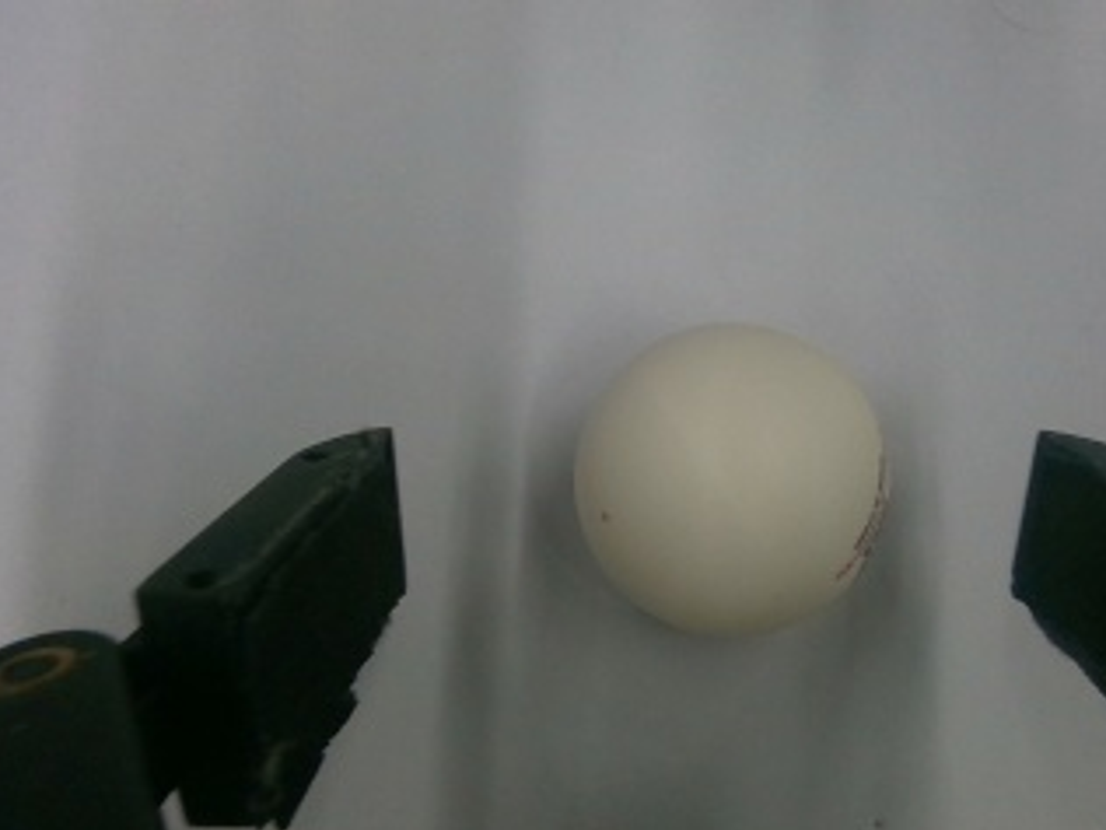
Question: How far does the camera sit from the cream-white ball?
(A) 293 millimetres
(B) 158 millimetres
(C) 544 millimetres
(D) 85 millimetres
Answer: (D) 85 millimetres

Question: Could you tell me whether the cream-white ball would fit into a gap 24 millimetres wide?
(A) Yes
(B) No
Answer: (B) No

